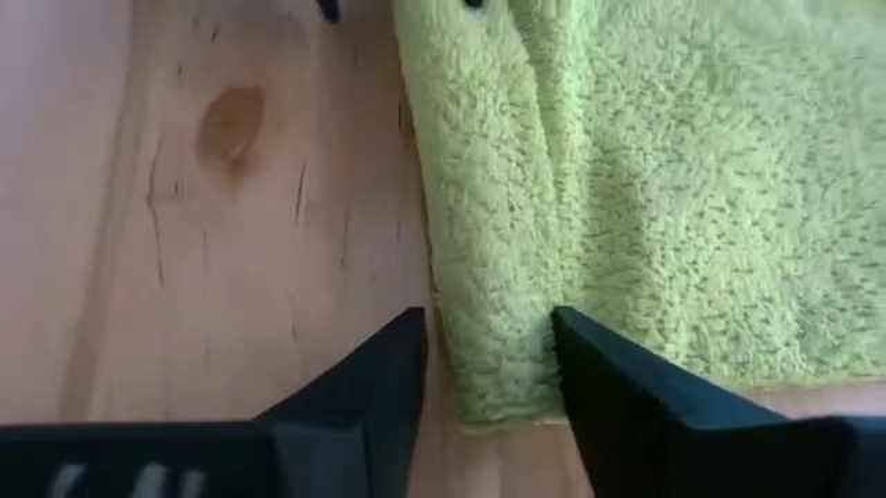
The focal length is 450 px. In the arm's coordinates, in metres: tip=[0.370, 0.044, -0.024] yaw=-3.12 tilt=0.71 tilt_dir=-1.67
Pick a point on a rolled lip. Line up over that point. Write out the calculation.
Rolled lip: at (476, 277)
Spot straight below the gripper: (489, 327)
Gap right in the image ≈ -0.005 m
Gap up in the image ≈ 0.009 m
Image right, in the arm's axes = (cos(yaw), sin(yaw)) = (cos(-3.12), sin(-3.12)) = (-1.000, -0.022)
Image up, in the arm's axes = (-sin(yaw), cos(yaw)) = (0.022, -1.000)
Move = gap right × image right + gap up × image up = -0.005 × (-1.000, -0.022) + 0.009 × (0.022, -1.000) = (0.005, -0.009) m
New position = tip + move = (0.370, 0.044) + (0.005, -0.009) = (0.375, 0.035) m
Length of the move = √(0.005² + (-0.009)²) = 0.010 m
Already lined up (within 0.02 m)? 0.010 < 0.02, so yes
